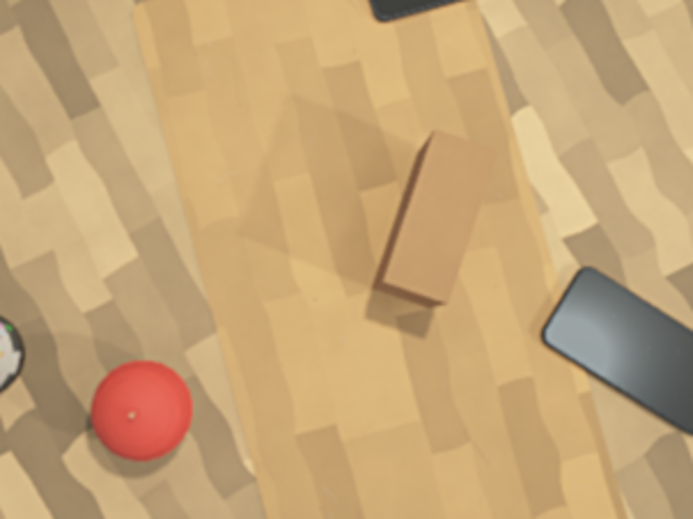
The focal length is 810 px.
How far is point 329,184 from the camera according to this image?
25.04 inches

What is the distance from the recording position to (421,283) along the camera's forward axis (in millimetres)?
559

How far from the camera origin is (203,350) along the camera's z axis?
24.25 inches

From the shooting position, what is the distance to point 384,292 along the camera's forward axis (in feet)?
2.063

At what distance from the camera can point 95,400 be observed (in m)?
0.555

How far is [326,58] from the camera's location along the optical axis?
0.646 meters

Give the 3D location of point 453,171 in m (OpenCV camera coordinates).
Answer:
(0.074, -0.061, 0.569)

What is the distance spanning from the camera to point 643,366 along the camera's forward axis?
24.94 inches

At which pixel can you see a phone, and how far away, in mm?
(641, 350), 635 mm

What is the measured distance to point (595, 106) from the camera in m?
0.661

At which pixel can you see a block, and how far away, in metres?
[434, 219], 0.565 metres

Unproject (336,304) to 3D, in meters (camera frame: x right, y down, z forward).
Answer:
(-0.008, 0.035, 0.627)
